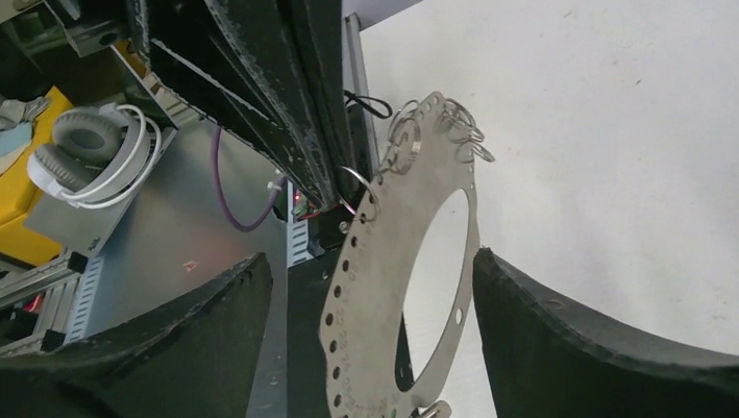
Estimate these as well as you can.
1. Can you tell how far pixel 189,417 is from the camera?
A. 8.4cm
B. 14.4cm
A. 8.4cm
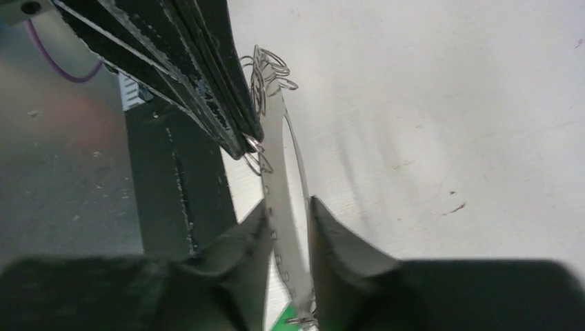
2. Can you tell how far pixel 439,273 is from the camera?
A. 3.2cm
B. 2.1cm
A. 3.2cm
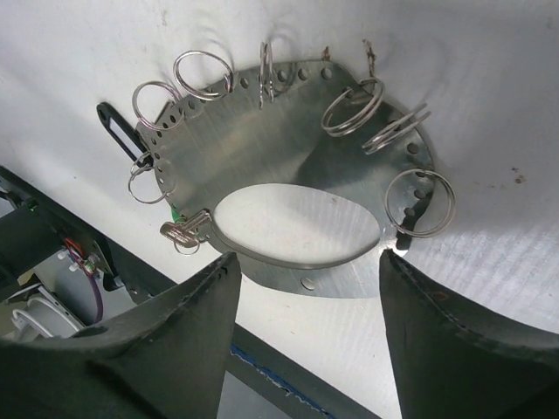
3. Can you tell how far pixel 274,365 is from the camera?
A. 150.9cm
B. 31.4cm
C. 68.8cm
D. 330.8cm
B. 31.4cm
